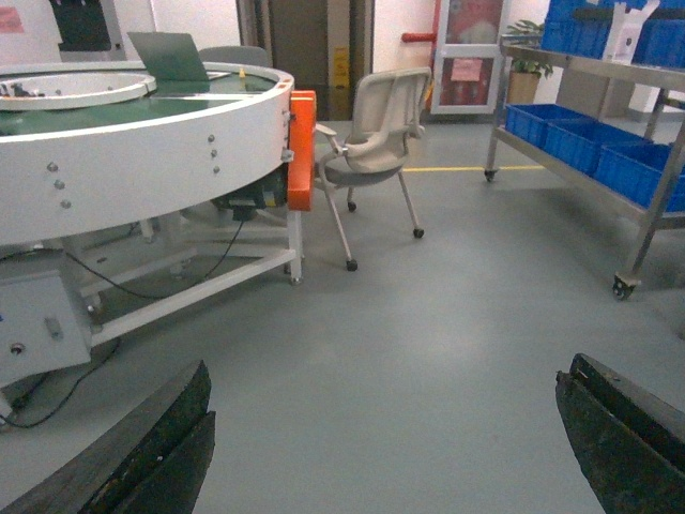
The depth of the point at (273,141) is 5 feet.
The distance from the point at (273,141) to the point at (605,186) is 5 feet.
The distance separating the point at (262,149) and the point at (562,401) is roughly 5 feet.
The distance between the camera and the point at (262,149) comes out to 5 feet.
